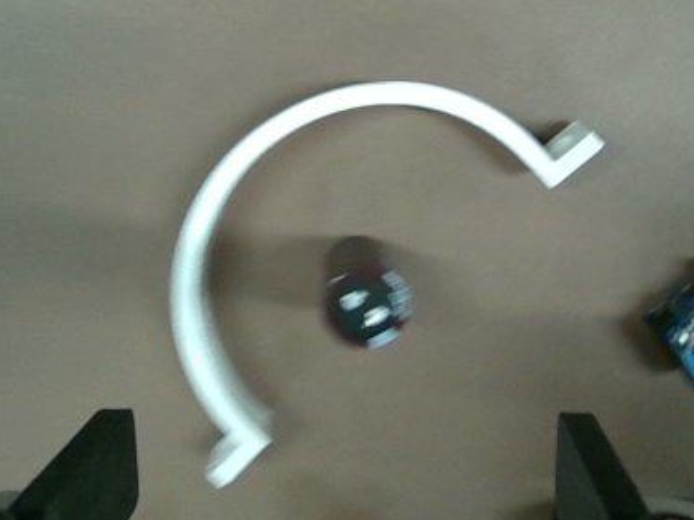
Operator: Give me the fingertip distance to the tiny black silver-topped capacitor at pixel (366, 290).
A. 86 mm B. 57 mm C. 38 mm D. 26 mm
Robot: A
